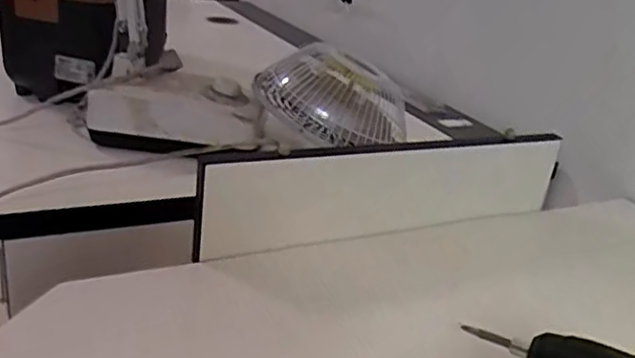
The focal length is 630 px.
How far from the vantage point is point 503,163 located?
2.055 feet

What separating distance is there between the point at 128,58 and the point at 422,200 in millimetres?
369

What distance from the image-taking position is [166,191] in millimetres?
618

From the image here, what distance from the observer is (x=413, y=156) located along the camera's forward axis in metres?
0.58

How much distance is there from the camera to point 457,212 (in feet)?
2.09

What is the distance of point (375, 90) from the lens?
700mm

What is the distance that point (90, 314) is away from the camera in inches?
17.12

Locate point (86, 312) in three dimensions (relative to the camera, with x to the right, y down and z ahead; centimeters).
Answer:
(-16.0, 9.2, 43.6)

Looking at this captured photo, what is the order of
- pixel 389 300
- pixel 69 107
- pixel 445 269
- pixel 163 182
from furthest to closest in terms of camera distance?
pixel 69 107, pixel 163 182, pixel 445 269, pixel 389 300

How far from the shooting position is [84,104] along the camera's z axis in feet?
2.45

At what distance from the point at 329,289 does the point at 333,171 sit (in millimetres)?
108

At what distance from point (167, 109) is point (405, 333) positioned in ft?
1.23

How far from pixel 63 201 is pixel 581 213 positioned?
535 mm

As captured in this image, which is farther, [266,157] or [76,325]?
[266,157]

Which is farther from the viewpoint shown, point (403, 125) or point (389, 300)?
point (403, 125)

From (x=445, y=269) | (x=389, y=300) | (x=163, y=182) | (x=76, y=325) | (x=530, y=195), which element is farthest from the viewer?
(x=530, y=195)

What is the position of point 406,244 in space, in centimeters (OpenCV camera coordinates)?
(8.3, 6.1, 58.9)

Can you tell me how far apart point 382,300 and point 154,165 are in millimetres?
264

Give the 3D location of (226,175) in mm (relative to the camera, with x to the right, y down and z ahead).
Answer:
(-74, -3, 510)

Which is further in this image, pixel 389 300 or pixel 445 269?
pixel 445 269

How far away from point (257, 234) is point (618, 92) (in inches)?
20.55

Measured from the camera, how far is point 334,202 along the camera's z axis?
565 mm

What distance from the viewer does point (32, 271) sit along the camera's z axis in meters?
0.62
